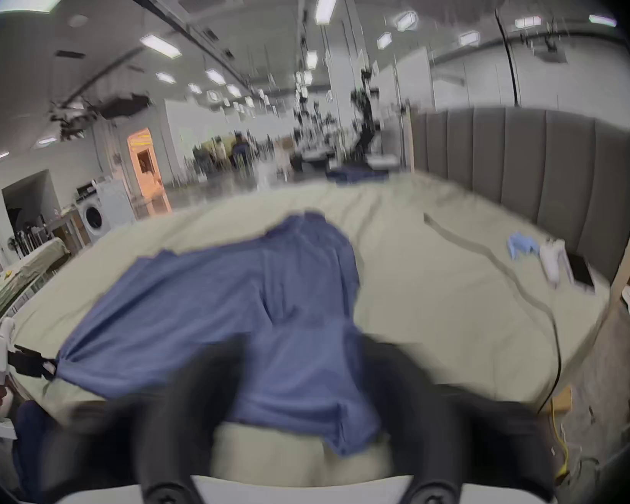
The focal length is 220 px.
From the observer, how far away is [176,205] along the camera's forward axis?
12.054ft

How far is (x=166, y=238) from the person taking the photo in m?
0.689

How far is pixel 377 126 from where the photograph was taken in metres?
2.378

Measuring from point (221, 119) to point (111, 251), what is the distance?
24.157 ft

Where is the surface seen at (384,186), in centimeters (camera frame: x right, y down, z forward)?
(30.6, -28.3, 89.2)

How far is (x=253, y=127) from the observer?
6439mm

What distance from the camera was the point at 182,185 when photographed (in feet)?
19.624

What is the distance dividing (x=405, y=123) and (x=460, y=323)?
3.590 meters

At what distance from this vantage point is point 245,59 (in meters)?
5.335

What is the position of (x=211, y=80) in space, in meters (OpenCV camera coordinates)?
(-3.387, -5.785, 5.255)

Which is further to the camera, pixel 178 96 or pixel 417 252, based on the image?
pixel 178 96

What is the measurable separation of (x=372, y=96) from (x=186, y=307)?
2.700 metres

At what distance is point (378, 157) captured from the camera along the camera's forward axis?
8.658ft

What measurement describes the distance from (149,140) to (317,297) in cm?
820.7

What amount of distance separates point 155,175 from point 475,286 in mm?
8180

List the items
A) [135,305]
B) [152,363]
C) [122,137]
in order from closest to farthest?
[152,363]
[135,305]
[122,137]

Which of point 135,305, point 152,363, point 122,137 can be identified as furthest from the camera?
point 122,137

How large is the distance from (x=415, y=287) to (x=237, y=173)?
6.148 metres

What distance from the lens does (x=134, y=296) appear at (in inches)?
14.82

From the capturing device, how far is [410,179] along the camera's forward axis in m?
0.965

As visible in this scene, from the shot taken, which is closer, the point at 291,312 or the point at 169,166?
the point at 291,312

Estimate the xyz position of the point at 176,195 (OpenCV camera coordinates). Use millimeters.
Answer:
(-3513, -1431, 4677)

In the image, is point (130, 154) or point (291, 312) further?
point (130, 154)
